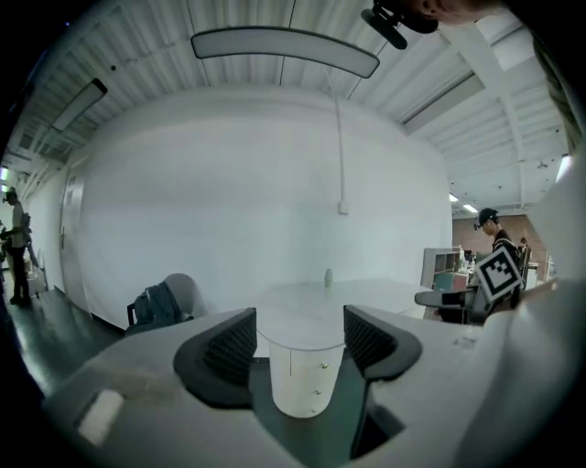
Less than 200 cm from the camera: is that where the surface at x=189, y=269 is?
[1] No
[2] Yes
[2] Yes

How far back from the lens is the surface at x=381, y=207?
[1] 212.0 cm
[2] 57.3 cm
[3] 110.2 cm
[3] 110.2 cm

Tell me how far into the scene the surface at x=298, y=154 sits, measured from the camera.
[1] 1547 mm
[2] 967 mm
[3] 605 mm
[2] 967 mm

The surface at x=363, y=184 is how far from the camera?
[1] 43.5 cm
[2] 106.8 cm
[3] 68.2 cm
[2] 106.8 cm

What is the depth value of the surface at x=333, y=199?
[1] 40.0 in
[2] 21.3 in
[1] 40.0 in

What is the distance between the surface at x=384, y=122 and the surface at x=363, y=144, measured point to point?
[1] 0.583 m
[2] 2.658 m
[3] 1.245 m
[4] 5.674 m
[1] 0.583 m

